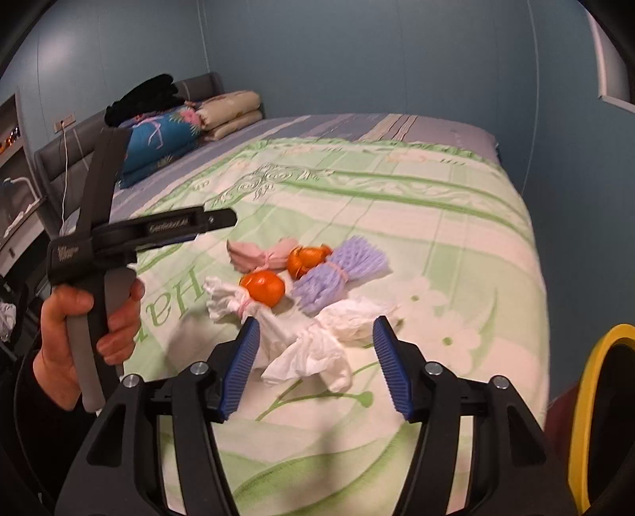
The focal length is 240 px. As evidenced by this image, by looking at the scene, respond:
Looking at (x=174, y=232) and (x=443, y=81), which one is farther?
(x=443, y=81)

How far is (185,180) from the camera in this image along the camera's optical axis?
2.874 feet

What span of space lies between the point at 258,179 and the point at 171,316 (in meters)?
0.426

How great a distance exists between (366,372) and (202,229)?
180 millimetres

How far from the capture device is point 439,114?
46.79 inches

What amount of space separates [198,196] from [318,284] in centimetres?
52.6

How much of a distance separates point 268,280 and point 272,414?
5.66 inches

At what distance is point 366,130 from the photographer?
102.7cm

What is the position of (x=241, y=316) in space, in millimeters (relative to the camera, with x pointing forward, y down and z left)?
(242, 61, 79)

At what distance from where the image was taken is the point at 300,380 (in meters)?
0.208

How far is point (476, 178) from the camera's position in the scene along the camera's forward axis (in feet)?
1.388

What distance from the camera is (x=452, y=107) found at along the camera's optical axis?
110.7cm

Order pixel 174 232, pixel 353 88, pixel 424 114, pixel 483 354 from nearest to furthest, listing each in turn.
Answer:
pixel 174 232
pixel 483 354
pixel 424 114
pixel 353 88

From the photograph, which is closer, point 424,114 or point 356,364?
point 356,364

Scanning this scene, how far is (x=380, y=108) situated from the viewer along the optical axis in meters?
1.371

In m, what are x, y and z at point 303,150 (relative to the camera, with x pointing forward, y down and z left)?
(0.727, -0.342, 0.045)

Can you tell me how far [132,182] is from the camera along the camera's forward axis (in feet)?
3.668

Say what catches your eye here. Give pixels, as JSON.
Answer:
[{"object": "purple foam fruit net", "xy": [337, 270]}]
